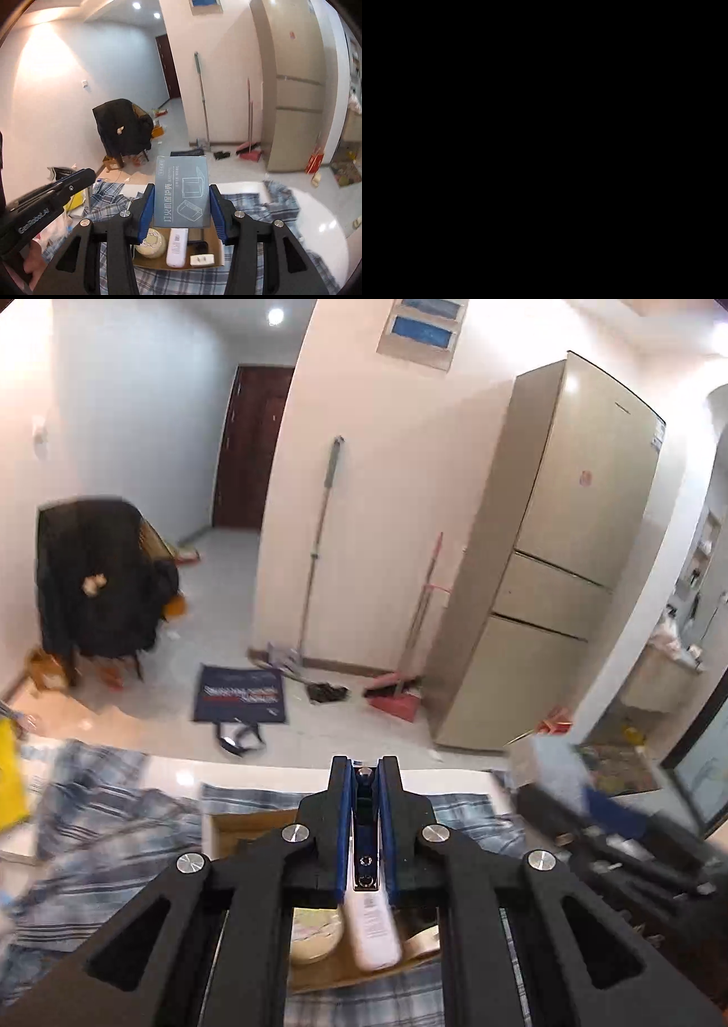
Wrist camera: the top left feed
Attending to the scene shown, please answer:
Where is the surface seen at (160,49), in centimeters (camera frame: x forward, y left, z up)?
(334.3, 59.7, 306.7)

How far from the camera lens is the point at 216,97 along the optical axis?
141.2 centimetres

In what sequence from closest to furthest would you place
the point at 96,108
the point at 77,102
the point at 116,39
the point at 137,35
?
1. the point at 96,108
2. the point at 77,102
3. the point at 116,39
4. the point at 137,35

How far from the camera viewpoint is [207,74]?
4.237ft

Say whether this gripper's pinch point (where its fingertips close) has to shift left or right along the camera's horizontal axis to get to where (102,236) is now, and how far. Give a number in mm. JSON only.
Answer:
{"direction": "left", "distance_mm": 48}

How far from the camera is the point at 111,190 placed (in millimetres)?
466

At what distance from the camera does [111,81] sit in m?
1.961

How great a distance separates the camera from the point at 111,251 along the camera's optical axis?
0.155 ft

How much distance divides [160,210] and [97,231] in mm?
54

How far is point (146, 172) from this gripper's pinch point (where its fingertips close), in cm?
159.1

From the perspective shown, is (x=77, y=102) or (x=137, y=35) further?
(x=137, y=35)

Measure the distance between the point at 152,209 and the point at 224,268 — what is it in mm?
262

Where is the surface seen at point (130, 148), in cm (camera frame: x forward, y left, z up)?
(146.9, 54.5, 3.5)

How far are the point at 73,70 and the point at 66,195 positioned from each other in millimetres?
2064

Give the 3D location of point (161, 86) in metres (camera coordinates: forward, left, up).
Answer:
(3.708, 0.555, 1.862)

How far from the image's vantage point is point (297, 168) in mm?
1085

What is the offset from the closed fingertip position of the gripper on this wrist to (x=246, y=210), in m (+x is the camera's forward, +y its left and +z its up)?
(0.173, -0.167, -0.114)

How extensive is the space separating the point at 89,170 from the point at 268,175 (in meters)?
1.492

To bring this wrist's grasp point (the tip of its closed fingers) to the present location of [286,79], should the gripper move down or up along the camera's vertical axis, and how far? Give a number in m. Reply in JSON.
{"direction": "up", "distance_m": 0.568}

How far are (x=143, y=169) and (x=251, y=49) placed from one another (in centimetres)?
186.6

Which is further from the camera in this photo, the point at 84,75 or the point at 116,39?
the point at 116,39

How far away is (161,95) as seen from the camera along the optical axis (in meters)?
3.735

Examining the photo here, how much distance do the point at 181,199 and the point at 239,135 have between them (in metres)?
1.661

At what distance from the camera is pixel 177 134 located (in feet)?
7.509

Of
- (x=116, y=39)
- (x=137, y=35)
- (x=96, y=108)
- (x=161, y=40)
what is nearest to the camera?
(x=96, y=108)

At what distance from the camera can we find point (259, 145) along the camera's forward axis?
1539 mm

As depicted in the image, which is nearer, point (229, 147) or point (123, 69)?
point (229, 147)
